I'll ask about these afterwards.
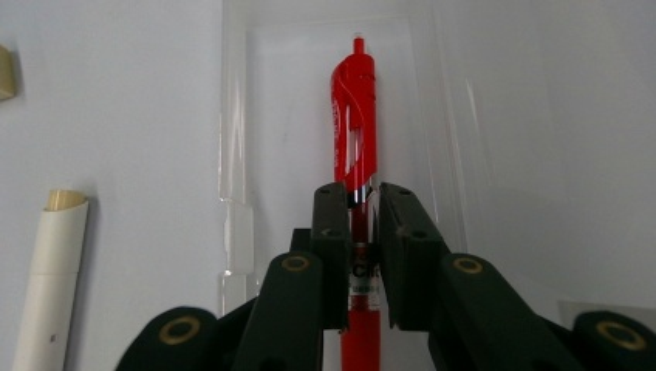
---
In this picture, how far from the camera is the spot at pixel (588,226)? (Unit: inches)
The camera is 4.3 inches from the spot at pixel (588,226).

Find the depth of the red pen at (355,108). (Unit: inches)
3.7 inches, roughly.

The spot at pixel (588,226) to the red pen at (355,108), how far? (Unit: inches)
The distance is about 3.4 inches.

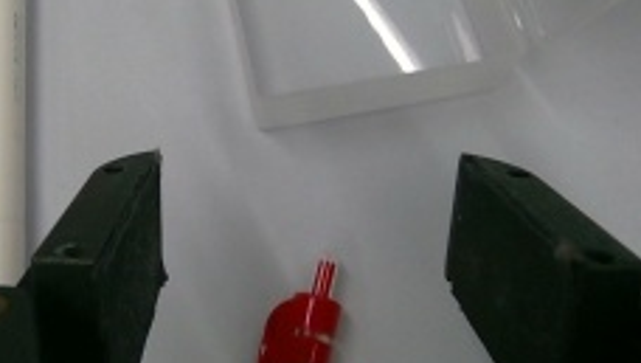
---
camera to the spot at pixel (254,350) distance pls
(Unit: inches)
Approximately 5.8 inches.

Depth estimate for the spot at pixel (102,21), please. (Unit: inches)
Roughly 6.8 inches.

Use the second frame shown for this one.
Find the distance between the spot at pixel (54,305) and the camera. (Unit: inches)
Estimated at 2.6 inches.

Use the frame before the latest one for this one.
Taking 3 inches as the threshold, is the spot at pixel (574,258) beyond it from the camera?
yes

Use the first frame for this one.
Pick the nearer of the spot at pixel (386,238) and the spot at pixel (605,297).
The spot at pixel (386,238) is closer.

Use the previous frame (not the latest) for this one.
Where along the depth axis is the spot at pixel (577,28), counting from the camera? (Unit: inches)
Depth: 4.9 inches.

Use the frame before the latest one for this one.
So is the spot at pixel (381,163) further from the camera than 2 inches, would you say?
yes

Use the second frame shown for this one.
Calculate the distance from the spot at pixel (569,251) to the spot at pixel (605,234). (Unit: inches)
0.3 inches

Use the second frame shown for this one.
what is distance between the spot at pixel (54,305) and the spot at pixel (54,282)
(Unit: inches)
The distance is about 0.1 inches.

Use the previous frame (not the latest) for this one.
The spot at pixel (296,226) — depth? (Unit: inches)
It's 4.6 inches away.

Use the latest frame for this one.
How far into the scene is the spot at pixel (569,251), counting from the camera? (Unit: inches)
About 2.9 inches from the camera.

